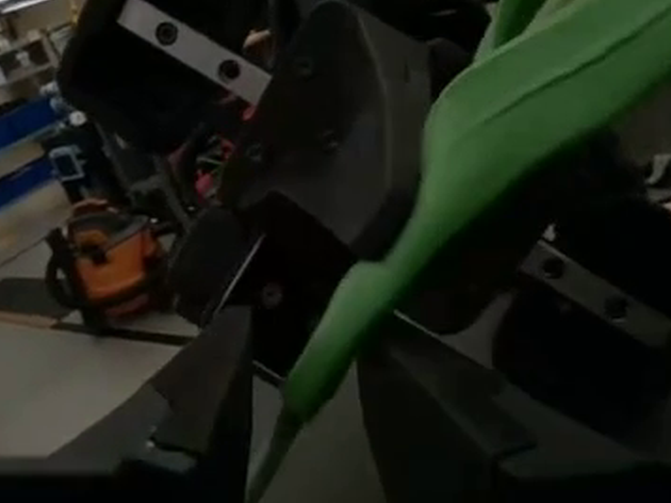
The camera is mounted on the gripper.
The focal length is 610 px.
- I want to know how far pixel <279, 81> is from the camera. Roughly is fine.
- Approximately 16 centimeters
- How much deeper does pixel <443, 153> sit in the image than pixel <230, 441>? Roughly is fine.
- Approximately 3 centimeters
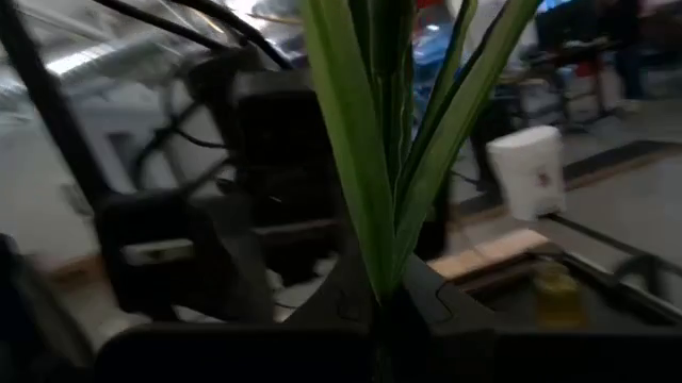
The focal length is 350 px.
- I want to know how far pixel <606, 188> is from the camera. Roughly is fine.
- Approximately 274 centimeters
- How much deeper does pixel <110, 69> sit in the image than pixel <325, 52>? Roughly is fine.
- Approximately 419 centimeters
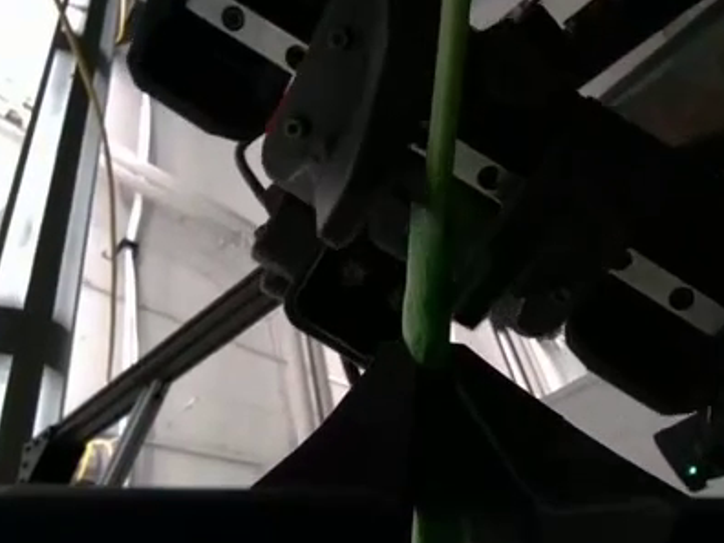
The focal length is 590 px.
- I want to know how far pixel <10, 244> is from the camera. Roughly is fine.
- Approximately 183 centimeters
- How much deeper does pixel <55, 306> sit in the image than pixel <574, 216>? Roughly is fine.
- Approximately 161 centimeters
